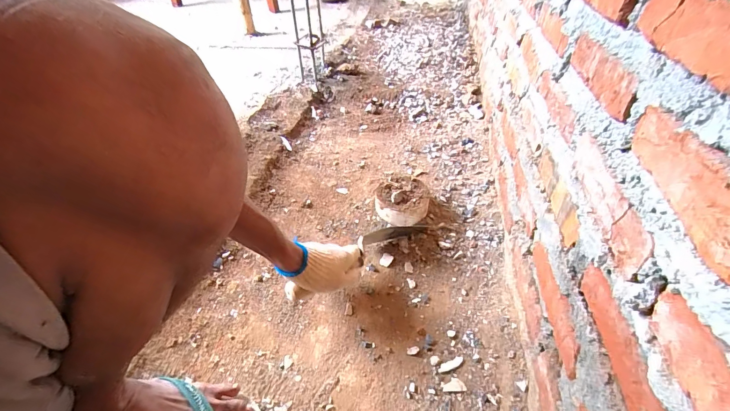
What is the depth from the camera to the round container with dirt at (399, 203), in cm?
78.6
